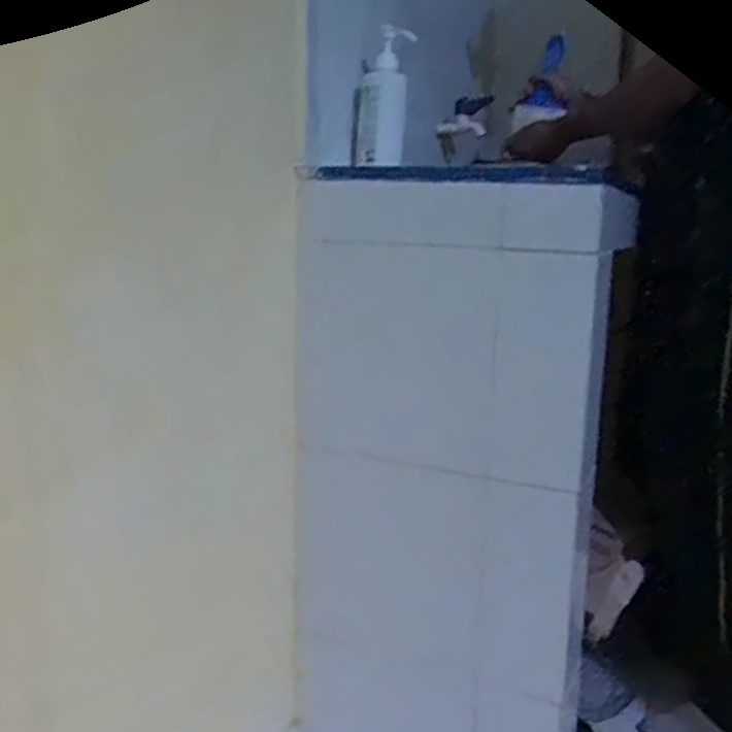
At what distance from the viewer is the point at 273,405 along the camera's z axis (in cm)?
107.5

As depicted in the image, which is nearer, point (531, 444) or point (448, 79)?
point (531, 444)

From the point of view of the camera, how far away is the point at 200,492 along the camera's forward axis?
1037 millimetres

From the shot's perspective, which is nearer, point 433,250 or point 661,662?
point 433,250

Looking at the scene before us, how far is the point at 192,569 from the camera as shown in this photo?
101.3 centimetres

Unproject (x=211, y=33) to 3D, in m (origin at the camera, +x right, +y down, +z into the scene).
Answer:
(-0.191, -0.411, 0.937)

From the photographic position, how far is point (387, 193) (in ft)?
3.541

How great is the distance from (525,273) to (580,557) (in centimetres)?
45.8

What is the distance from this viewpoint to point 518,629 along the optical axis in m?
1.037

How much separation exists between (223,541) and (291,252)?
1.343 ft

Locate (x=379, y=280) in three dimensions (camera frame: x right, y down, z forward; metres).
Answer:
(0.022, -0.132, 1.172)

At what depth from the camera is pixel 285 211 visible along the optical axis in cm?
102.7

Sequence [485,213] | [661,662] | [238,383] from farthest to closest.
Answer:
[661,662]
[238,383]
[485,213]

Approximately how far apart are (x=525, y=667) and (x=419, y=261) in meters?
0.585

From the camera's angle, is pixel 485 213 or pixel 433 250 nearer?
pixel 485 213

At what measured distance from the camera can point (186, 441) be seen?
1033 millimetres

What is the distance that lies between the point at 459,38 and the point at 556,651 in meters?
1.045

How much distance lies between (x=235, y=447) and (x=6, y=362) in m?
0.415

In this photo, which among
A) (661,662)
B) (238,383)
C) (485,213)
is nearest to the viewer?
(485,213)

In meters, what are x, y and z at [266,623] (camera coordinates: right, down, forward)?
(-0.141, 0.364, 1.074)

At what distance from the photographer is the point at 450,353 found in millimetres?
1135

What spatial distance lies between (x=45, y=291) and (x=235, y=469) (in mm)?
411

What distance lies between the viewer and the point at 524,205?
88.8 cm
